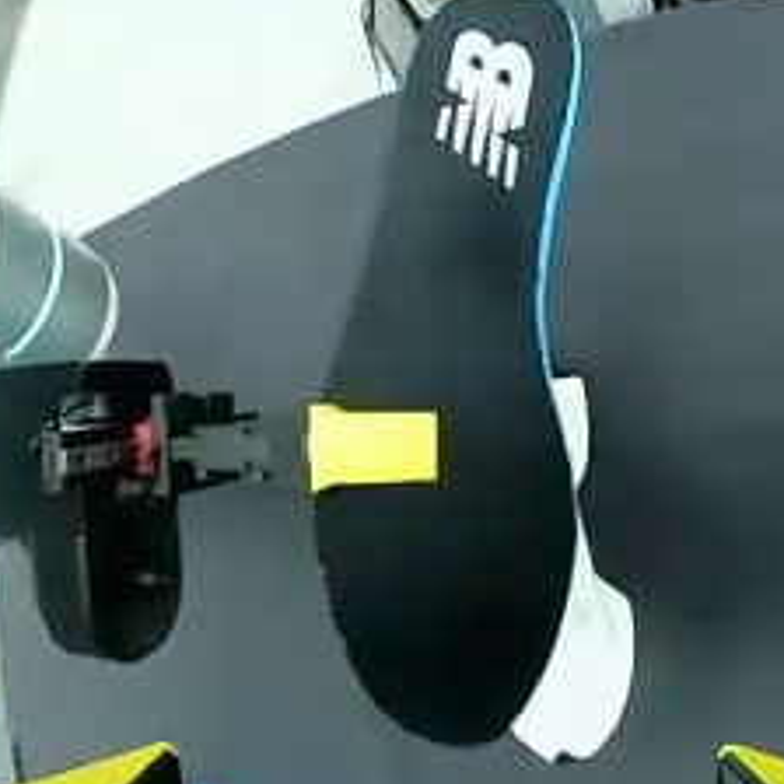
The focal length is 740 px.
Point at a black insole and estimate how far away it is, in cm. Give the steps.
Position in the image: (446, 575)
Edge pixels: (332, 365), (546, 368)
Size in pixels = √((546 − 332)² + (368 − 365)²) = 214 px
Actual size ≈ 7.1 cm
Depth = focal length × actual size / size in pixels = 740 × 7.1 / 214 = 24.6 cm
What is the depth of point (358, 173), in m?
0.65
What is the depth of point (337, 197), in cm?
65.3
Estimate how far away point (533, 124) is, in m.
0.21
